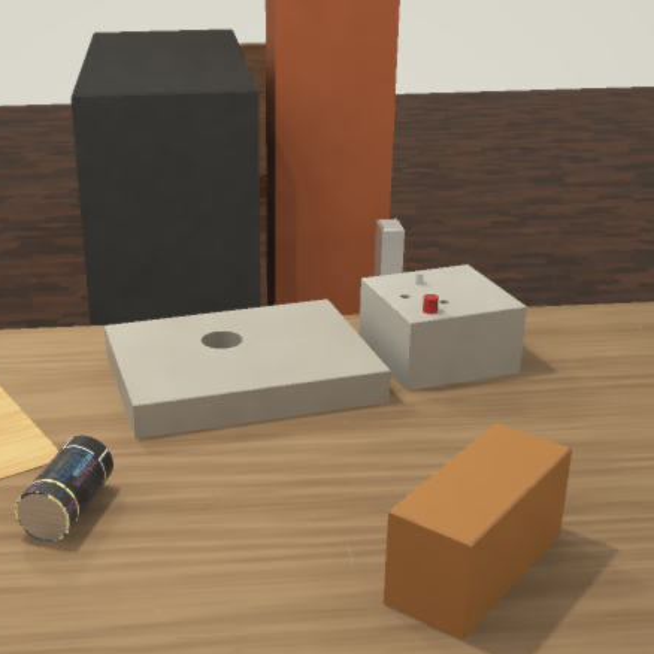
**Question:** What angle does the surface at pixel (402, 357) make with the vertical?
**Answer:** 0 deg

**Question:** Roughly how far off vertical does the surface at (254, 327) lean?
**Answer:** 90 deg

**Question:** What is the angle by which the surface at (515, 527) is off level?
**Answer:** 90 deg

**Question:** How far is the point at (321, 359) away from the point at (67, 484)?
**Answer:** 176 mm

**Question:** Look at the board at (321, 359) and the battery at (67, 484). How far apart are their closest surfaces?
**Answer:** 42 mm

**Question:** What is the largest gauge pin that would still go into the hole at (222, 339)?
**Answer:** 24 mm

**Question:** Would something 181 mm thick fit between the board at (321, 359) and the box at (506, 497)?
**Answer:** nope

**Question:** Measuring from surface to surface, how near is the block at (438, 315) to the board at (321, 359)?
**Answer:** 12 mm

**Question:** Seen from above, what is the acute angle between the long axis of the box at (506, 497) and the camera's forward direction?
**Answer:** 35 deg

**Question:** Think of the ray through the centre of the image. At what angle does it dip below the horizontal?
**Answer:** 24 deg

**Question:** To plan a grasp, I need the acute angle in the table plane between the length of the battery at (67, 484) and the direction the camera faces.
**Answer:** 11 deg

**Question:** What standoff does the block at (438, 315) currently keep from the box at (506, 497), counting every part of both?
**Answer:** 117 mm

